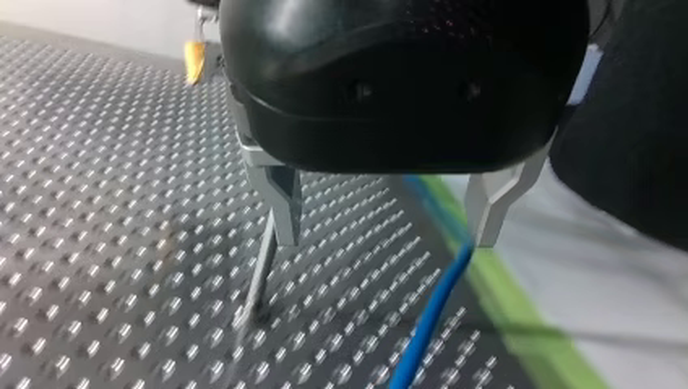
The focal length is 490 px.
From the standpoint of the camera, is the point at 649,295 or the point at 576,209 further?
the point at 576,209

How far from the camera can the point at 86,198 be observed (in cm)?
29.9

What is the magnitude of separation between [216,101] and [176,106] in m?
0.055

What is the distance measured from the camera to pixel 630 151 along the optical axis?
2.105 ft

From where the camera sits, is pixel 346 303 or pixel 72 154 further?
pixel 72 154

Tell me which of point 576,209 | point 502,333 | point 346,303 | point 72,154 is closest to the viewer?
point 346,303

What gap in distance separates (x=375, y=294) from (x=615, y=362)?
0.159 m

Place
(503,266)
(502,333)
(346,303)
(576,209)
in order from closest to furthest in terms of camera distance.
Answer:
(346,303) → (502,333) → (503,266) → (576,209)

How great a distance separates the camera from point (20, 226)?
259 mm

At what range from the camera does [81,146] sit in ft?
1.152

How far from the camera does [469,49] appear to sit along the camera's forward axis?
82 millimetres

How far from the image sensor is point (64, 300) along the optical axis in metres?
0.225

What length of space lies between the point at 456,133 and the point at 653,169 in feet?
2.086

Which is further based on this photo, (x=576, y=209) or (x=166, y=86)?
(x=576, y=209)

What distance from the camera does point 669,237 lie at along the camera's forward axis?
1.980 feet

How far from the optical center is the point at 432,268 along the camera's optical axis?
0.344 m

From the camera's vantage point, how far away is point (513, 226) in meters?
0.463

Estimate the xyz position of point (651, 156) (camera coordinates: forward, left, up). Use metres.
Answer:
(0.619, -0.377, 0.067)

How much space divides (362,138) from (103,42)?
1.958ft

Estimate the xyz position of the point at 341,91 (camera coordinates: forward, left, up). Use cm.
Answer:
(8.7, 0.1, 2.1)

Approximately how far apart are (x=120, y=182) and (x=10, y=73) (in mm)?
200

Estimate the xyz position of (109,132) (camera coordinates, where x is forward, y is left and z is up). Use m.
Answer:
(0.384, 0.186, 0.060)
